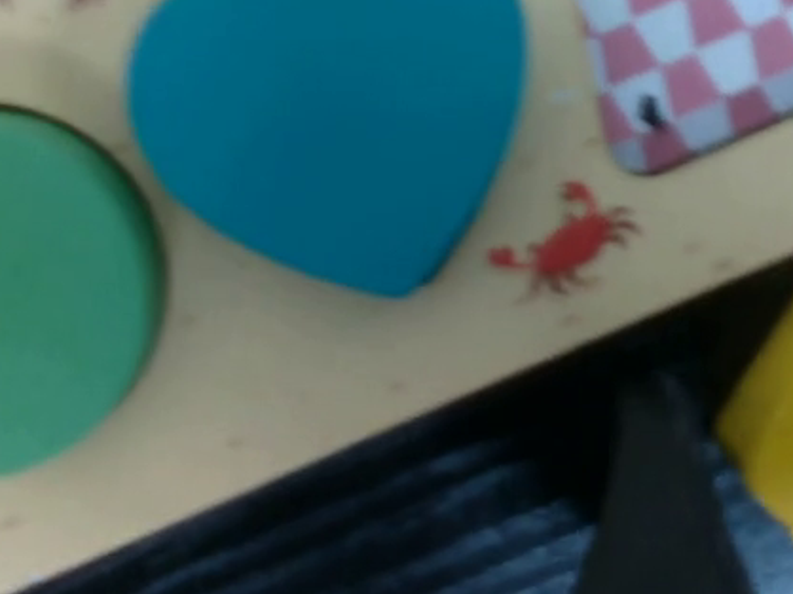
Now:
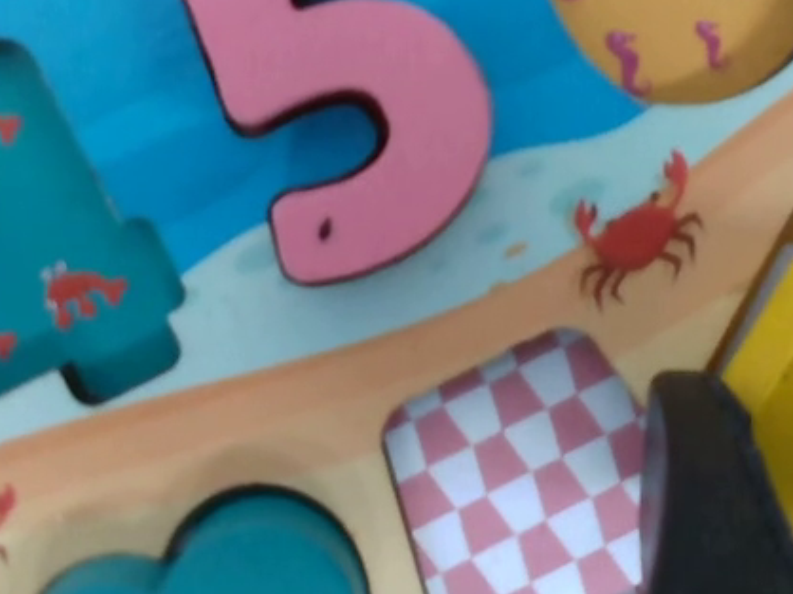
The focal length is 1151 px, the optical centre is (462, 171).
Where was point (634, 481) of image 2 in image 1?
out of view
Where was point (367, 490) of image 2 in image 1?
out of view
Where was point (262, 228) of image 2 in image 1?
out of view
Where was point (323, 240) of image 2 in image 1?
out of view
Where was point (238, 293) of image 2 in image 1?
out of view
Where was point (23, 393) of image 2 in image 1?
out of view
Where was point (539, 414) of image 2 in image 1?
out of view
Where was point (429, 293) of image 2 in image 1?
out of view
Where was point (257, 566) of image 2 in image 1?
out of view
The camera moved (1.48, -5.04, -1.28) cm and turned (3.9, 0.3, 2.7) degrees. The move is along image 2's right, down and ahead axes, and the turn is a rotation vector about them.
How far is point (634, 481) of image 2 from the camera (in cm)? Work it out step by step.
Match in image 1: out of view, so can't triangulate
Depth ≈ 12.7 cm
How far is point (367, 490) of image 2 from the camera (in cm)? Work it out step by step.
Match in image 1: out of view, so can't triangulate
Depth ≈ 12.3 cm
